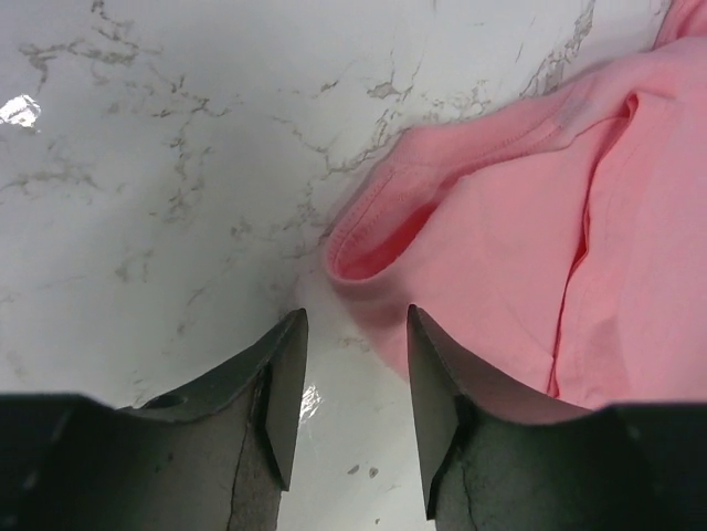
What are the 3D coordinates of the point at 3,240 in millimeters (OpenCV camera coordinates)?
(-87, -6, 104)

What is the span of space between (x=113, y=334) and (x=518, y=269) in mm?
160

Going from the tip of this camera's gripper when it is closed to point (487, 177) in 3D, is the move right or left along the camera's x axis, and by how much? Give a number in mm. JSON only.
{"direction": "right", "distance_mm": 50}

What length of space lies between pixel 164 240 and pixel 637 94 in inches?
8.43

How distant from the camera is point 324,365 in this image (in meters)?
0.162

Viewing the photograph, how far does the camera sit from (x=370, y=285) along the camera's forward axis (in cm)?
14.6

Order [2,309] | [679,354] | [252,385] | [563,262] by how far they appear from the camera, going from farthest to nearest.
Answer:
[679,354] → [563,262] → [2,309] → [252,385]

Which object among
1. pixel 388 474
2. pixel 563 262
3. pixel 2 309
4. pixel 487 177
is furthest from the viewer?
pixel 563 262

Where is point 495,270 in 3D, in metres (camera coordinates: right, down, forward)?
(0.058, 0.001, 0.184)

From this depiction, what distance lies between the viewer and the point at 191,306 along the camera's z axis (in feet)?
0.431

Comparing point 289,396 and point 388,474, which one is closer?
point 289,396

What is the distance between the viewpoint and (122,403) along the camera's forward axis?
0.414 ft

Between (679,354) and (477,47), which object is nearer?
(477,47)

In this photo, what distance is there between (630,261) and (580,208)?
0.088 meters

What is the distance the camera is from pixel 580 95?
187 millimetres

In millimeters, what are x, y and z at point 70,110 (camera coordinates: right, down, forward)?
(-72, -39, 106)

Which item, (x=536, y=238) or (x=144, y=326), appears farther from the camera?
(x=536, y=238)

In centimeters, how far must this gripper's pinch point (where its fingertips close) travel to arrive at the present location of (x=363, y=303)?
0.7

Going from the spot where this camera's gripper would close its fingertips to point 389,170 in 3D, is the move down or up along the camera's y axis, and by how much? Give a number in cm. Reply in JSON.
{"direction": "up", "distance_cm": 5.3}

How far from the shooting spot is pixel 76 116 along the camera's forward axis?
0.107 m

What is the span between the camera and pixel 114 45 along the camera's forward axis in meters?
0.108

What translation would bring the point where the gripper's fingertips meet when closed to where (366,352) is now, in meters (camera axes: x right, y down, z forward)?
(0.004, 0.015, 0.022)

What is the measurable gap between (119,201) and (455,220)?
11.0 centimetres

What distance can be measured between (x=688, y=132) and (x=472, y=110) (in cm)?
19.8

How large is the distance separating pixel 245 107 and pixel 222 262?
47 mm

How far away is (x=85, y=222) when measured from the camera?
11.2 centimetres

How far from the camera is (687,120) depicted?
0.897 ft
